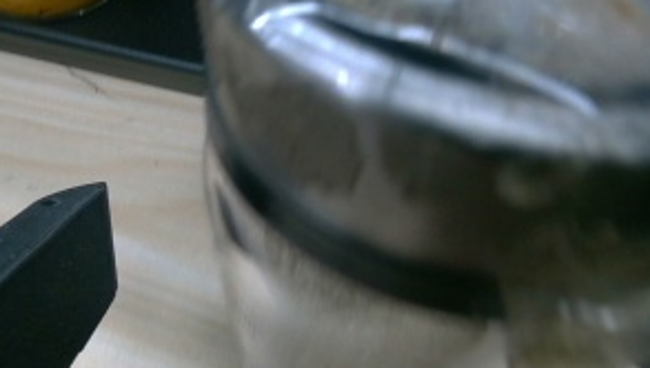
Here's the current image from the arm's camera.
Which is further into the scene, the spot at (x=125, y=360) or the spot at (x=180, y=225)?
the spot at (x=180, y=225)
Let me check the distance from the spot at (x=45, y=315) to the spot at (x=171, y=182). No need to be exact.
4 inches
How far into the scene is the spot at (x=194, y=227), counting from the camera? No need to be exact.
6 inches
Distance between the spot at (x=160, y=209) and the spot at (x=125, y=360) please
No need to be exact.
2 inches
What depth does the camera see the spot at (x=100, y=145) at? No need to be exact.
6 inches
